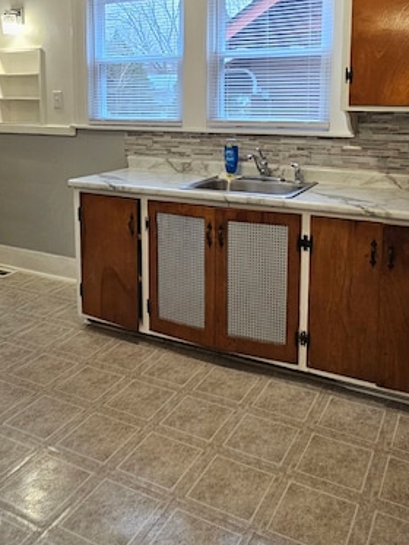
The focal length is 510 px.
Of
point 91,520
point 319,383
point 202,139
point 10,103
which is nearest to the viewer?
point 91,520

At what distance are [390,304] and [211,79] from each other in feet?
5.62

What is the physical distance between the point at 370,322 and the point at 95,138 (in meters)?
2.32

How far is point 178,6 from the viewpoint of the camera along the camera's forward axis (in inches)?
119

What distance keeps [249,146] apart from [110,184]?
87 cm

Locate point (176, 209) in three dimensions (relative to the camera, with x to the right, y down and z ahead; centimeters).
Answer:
(-15, -36, 269)

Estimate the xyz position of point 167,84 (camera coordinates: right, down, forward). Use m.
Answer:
(-0.25, -1.27, 3.22)

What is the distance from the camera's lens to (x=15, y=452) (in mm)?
2197

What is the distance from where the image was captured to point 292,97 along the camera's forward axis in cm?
284

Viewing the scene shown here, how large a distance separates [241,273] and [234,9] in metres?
1.61

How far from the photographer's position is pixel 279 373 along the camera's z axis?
8.98 feet

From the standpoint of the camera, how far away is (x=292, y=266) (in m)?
2.46

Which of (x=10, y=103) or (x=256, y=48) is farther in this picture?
(x=10, y=103)

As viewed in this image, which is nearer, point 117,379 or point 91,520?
point 91,520

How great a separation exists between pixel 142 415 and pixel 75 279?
75.7 inches

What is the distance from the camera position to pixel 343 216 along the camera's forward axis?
227 cm

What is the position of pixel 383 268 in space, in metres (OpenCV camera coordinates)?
(0.78, -0.04, 2.25)

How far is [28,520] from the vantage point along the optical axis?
1.87 m

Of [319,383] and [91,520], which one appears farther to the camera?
[319,383]

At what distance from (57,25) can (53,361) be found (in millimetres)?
2346

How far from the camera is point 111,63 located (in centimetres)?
339

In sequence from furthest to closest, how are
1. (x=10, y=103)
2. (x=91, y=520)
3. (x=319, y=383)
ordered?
(x=10, y=103) → (x=319, y=383) → (x=91, y=520)

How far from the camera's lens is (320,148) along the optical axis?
2797 mm
